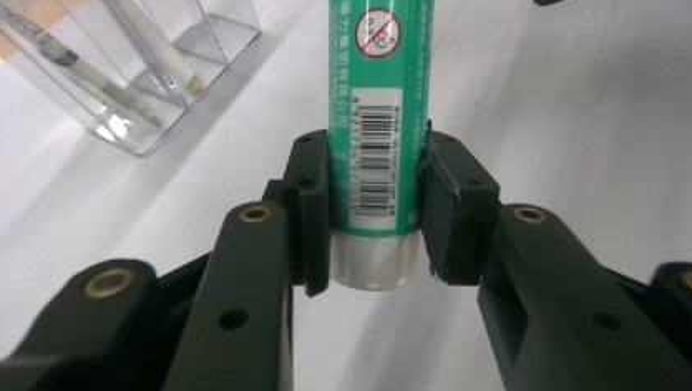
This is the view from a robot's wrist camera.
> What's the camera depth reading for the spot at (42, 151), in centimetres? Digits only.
22.8
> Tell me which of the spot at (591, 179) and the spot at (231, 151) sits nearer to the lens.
spot at (591, 179)
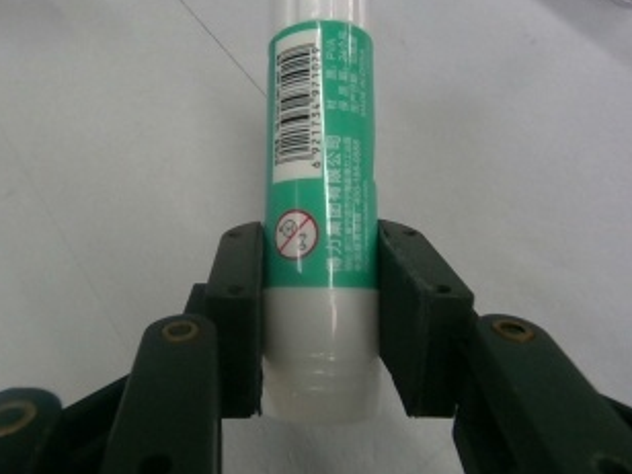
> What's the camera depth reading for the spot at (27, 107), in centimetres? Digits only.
17.2
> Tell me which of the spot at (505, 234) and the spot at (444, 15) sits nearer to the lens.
spot at (505, 234)
